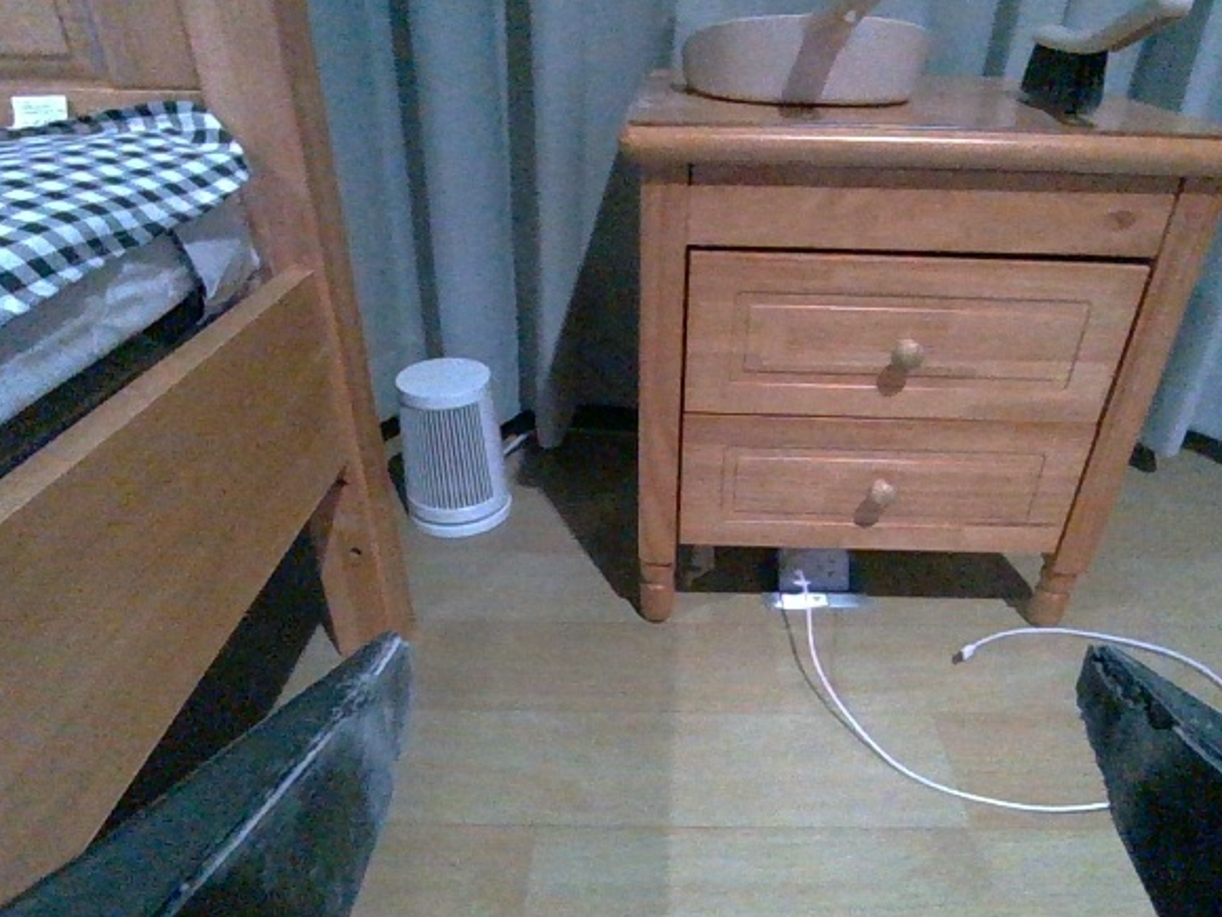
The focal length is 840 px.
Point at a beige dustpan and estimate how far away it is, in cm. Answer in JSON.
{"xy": [805, 55], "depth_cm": 66.9}
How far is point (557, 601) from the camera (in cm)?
93.4
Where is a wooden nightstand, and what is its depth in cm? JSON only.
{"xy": [919, 342], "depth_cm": 71.6}
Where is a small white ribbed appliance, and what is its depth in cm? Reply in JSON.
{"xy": [451, 443], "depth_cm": 96.0}
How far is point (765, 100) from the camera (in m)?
0.70
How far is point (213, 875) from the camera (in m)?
0.07
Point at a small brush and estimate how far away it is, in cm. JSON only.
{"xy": [1092, 51], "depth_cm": 69.3}
